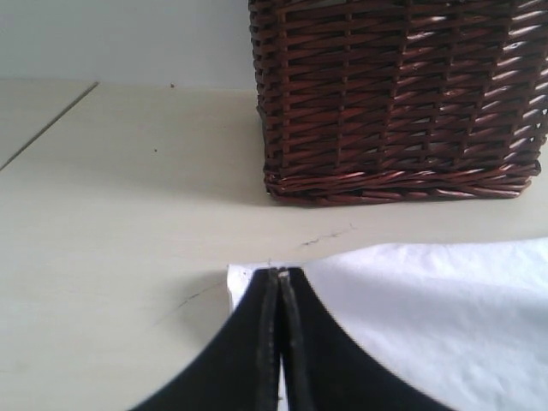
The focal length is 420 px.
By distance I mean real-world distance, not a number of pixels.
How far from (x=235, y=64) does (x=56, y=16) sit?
0.273 metres

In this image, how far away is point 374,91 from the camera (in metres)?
0.351

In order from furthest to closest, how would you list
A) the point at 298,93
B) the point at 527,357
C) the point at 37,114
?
the point at 37,114 → the point at 298,93 → the point at 527,357

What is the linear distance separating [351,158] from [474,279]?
0.143 m

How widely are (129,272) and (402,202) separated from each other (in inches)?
10.54

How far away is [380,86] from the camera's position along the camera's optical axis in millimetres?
349

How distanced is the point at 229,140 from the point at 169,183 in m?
0.111

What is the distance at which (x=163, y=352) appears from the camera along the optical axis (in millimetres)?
295

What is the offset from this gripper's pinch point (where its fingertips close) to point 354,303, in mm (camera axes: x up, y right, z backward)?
(-56, 60, -196)

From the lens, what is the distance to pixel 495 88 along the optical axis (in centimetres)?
36.3

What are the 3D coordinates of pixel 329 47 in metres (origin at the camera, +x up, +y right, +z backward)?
(0.109, 0.044, -0.331)

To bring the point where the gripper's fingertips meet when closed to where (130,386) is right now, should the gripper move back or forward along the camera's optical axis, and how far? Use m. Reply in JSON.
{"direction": "forward", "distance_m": 0.157}

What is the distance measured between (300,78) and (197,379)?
30.5 centimetres

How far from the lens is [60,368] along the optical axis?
0.287 meters

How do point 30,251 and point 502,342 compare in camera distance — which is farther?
point 30,251

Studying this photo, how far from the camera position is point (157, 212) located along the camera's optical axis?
0.421 metres

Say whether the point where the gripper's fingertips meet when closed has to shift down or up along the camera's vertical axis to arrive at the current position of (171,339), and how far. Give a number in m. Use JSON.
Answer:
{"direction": "down", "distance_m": 0.078}

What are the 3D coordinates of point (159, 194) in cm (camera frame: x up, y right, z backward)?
(-0.9, -11.9, -44.6)

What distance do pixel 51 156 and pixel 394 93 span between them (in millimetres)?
401

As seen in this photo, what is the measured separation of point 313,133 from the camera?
1.233 ft

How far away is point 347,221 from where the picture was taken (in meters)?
0.407

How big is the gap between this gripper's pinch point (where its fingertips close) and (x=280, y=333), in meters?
0.023

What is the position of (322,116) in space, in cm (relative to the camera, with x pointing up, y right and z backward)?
(6.1, 4.3, -36.5)

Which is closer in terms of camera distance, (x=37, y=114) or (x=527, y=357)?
(x=527, y=357)

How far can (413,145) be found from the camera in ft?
1.281

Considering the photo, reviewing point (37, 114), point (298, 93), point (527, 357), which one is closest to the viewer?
point (527, 357)
